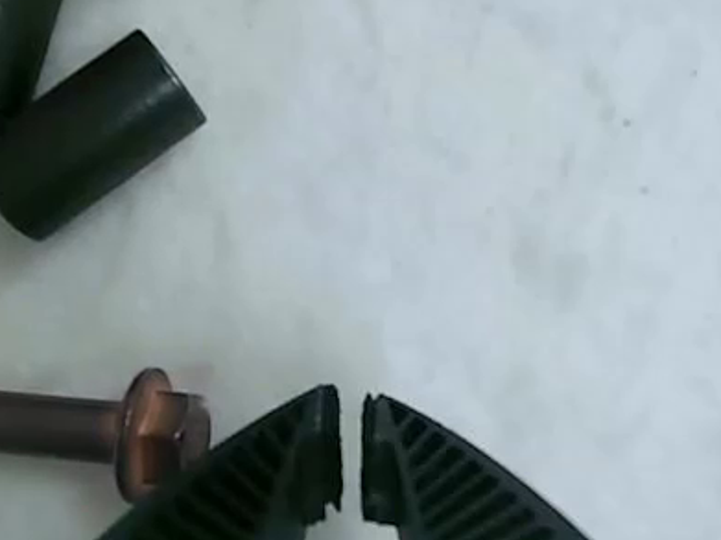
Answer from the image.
The camera's distance to the spot at pixel (111, 399) comes out to 14.0 centimeters.
The image puts the spot at pixel (34, 159) at a depth of 13.3 centimeters.
Seen from the camera, the spot at pixel (705, 448) lies at a depth of 13.6 centimeters.
Along the camera's viewing axis, the spot at pixel (251, 139) is 14.5 centimeters out.
Measured from the camera, the spot at pixel (39, 124) is 13.4 centimeters away.
Relative to the camera, the spot at pixel (111, 474) sits at a depth of 13.9 centimeters.
Looking through the camera, the spot at pixel (603, 192) is about 14.1 centimeters away.
